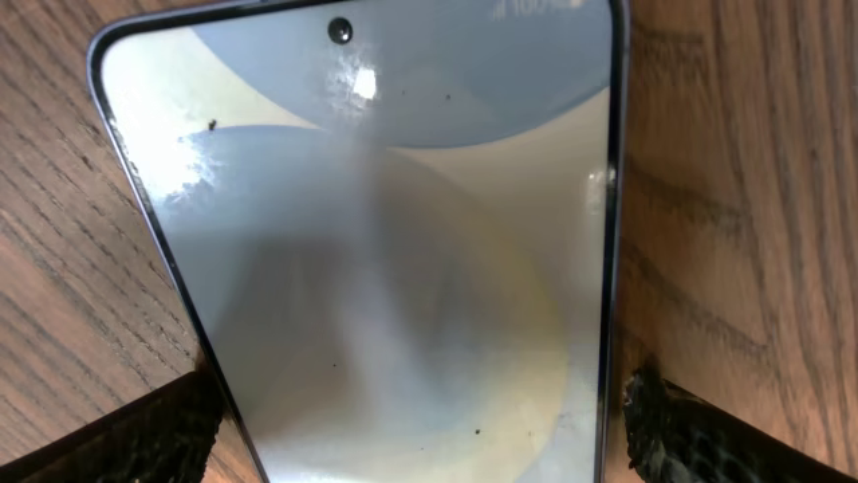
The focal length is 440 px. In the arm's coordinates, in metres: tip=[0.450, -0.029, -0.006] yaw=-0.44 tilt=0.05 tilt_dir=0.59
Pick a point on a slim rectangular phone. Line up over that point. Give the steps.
Slim rectangular phone: at (368, 142)
Where the gripper would land: (425, 396)
Error right in the image ≈ -0.009 m
Error up in the image ≈ 0.057 m
Image right, in the arm's axes = (cos(yaw), sin(yaw)) = (cos(-0.44), sin(-0.44)) = (0.905, -0.426)
Image up, in the arm's axes = (-sin(yaw), cos(yaw)) = (0.426, 0.905)
Move = error right · image right + error up · image up = -0.009 · (0.905, -0.426) + 0.057 · (0.426, 0.905) = (0.016, 0.055) m
New position = tip + move = (0.450, -0.029) + (0.016, 0.055) = (0.466, 0.026) m
Length of the move = √(0.016² + 0.055²) = 0.057 m
Lined up before moving (within 0.02 m)? 0.057 ≥ 0.02, so no
